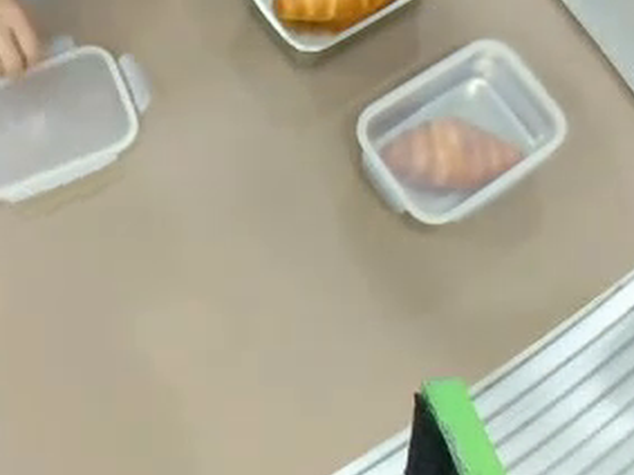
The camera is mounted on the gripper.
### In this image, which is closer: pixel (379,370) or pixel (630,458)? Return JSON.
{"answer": "pixel (379,370)"}

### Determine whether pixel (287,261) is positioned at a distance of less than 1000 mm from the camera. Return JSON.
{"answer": true}

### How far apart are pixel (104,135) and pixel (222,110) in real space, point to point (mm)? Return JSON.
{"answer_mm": 124}

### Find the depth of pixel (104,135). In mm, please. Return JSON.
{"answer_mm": 798}

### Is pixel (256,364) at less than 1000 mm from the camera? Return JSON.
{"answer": true}

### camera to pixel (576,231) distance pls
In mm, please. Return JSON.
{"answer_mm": 813}

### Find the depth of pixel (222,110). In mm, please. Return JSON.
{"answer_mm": 818}

